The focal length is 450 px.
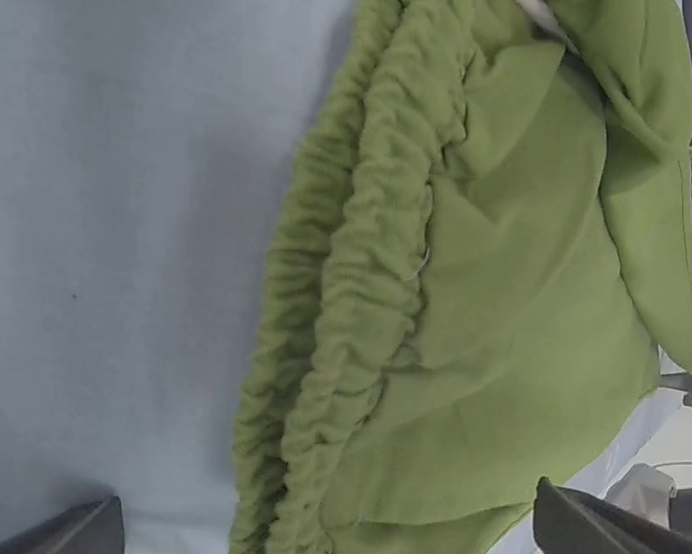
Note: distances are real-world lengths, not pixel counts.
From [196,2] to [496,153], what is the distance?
0.077 m

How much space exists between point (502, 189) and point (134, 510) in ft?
0.378

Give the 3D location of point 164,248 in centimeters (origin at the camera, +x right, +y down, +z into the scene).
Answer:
(-3.4, -0.5, 8.1)

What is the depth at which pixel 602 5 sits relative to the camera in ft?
0.427

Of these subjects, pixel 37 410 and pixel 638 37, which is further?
pixel 638 37

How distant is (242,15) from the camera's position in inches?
3.36

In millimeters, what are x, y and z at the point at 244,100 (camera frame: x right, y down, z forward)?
(-21, -37, 89)

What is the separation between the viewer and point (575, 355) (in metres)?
0.182

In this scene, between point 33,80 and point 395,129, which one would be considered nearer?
point 33,80

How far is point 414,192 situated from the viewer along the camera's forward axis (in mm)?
90

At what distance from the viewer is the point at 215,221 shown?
8.8cm

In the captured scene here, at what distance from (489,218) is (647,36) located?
11.9 cm

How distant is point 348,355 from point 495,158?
62 mm

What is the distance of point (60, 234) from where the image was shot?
67 millimetres

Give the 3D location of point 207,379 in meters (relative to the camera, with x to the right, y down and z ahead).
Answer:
(-0.029, 0.021, 0.090)

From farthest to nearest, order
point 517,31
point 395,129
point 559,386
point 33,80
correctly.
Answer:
point 559,386, point 517,31, point 395,129, point 33,80

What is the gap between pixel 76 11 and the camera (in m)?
0.063

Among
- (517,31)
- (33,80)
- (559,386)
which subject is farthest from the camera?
(559,386)

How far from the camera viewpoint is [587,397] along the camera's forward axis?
195 millimetres

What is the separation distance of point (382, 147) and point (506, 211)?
0.045m

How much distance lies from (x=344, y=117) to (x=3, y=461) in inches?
3.60

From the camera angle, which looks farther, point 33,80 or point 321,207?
point 321,207

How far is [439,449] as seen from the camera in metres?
0.126
